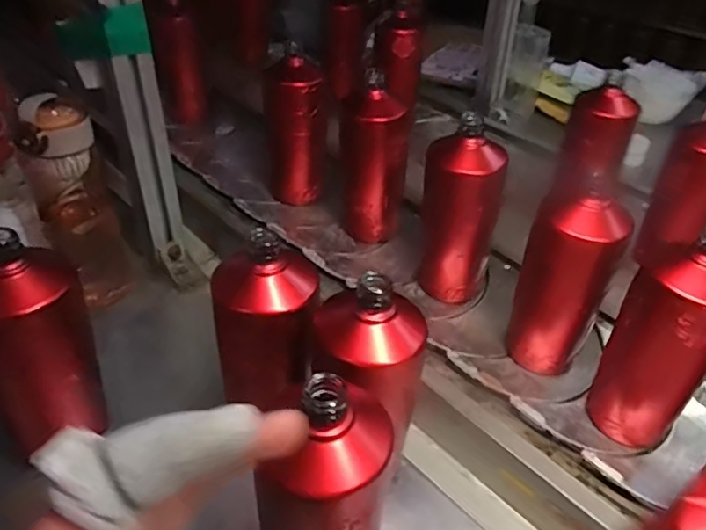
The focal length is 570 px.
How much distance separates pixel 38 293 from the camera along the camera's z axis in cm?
39.9

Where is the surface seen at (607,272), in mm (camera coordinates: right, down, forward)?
(226, 7, 492)

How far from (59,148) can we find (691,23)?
1883mm

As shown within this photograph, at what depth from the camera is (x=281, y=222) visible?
30.25 inches

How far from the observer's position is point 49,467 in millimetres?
163

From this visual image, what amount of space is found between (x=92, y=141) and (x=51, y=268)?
20.3 cm

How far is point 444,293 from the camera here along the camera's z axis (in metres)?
0.641

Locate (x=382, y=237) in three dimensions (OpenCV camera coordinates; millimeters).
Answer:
(39, -36, 737)

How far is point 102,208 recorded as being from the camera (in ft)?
2.166

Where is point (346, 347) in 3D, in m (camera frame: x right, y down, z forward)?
(-0.004, 0.058, 0.402)

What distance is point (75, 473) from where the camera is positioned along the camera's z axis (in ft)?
0.532

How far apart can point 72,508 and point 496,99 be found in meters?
1.027

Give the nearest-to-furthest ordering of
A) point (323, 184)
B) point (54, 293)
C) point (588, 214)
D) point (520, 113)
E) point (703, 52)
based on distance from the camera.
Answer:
point (54, 293) → point (588, 214) → point (323, 184) → point (520, 113) → point (703, 52)

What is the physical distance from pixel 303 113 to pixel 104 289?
1.035 feet

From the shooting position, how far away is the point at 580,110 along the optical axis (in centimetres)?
69.0

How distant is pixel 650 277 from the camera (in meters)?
0.442

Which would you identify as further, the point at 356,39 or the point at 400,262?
the point at 356,39

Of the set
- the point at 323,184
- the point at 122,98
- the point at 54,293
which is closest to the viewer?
the point at 54,293

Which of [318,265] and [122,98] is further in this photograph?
[318,265]

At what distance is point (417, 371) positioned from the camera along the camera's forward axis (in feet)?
1.379

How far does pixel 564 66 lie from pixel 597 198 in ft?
2.820

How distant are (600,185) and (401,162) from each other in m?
0.255

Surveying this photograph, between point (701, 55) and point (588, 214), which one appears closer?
point (588, 214)
